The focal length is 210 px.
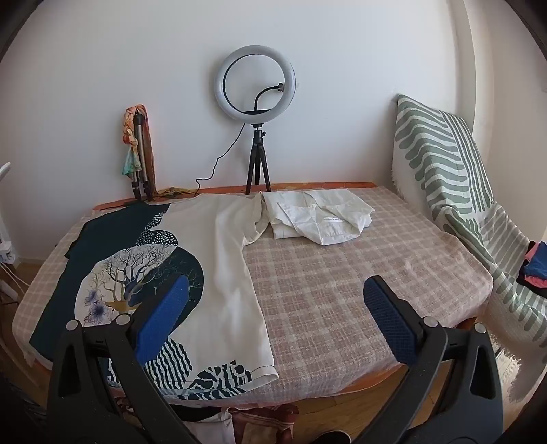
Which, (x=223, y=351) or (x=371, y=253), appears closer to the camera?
(x=223, y=351)

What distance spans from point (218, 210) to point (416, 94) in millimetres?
946

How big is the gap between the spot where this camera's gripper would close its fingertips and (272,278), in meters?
0.234

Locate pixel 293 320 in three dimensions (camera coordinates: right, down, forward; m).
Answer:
(0.026, 0.150, 0.275)

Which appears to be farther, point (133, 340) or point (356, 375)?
point (356, 375)

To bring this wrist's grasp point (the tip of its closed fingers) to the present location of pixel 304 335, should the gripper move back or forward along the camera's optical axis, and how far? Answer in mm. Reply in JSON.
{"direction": "forward", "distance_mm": 123}

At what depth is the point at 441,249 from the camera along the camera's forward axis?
0.399m

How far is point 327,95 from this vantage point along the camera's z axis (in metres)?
0.639

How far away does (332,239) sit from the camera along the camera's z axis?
434 mm

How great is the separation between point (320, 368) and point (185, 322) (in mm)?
193

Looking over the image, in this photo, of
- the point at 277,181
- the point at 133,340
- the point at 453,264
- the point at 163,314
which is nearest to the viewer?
the point at 133,340

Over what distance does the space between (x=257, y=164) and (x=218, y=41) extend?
1.487ft

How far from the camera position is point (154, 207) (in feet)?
1.889

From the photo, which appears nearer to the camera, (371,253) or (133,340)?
(133,340)

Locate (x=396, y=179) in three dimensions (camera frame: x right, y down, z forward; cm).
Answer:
(48.5, -14.6, 73.1)

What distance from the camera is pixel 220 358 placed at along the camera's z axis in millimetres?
212

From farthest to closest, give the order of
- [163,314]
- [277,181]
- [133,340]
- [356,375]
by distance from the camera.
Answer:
[277,181] > [356,375] > [163,314] > [133,340]

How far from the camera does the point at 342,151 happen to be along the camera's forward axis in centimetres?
75.3

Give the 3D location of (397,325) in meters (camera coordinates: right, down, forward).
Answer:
(0.051, 0.046, 0.068)

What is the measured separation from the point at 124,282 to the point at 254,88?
0.643 metres

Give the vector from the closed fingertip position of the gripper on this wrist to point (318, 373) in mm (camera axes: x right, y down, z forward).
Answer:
(53, 158, 74)

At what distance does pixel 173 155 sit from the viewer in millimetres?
646

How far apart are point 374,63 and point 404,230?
638 millimetres

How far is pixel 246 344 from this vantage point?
0.238 metres

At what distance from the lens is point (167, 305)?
0.258ft

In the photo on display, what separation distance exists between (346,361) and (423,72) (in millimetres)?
1102

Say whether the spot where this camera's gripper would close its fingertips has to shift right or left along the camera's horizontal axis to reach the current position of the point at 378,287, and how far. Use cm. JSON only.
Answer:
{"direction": "right", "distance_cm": 4.9}
